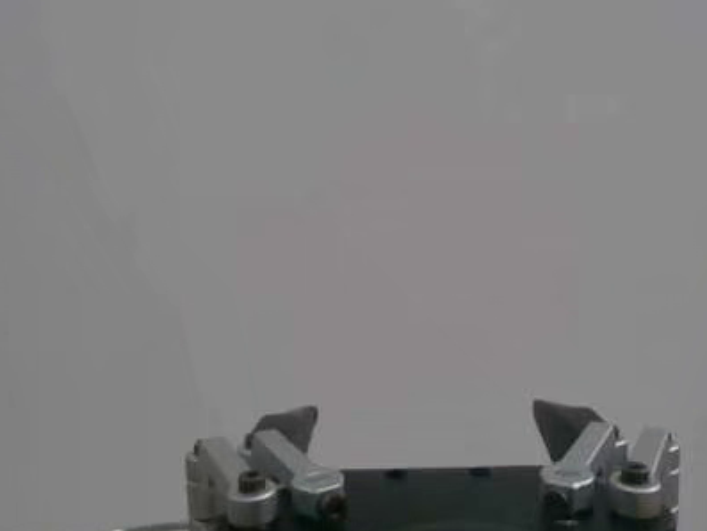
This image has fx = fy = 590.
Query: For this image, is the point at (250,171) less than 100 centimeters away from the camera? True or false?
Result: true
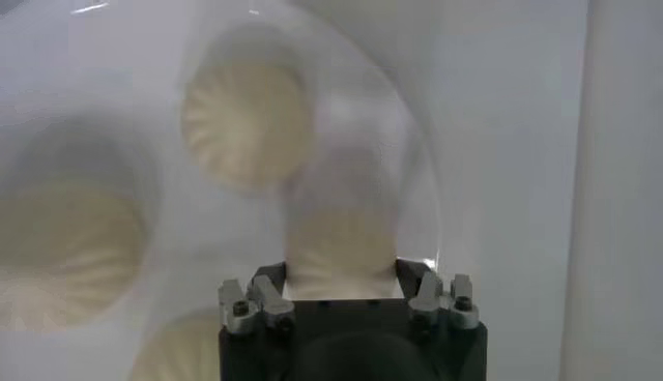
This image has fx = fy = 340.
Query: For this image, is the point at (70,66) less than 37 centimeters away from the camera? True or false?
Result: true
